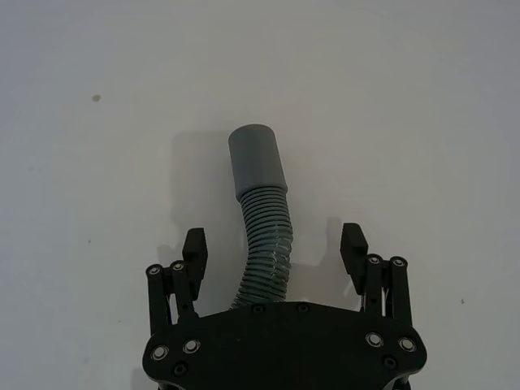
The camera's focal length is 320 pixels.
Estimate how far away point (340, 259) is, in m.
0.167
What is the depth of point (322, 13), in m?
0.227
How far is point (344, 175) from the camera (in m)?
0.181
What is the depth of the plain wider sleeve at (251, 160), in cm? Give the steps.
True size ≈ 2.5 cm
Endpoints: (232, 164), (280, 156)
Apparent size = √((280 − 232)² + (164 − 156)²) = 49 px
Depth = focal length × true size ÷ apparent size = 320 × 2.5 ÷ 49 = 16.3 cm
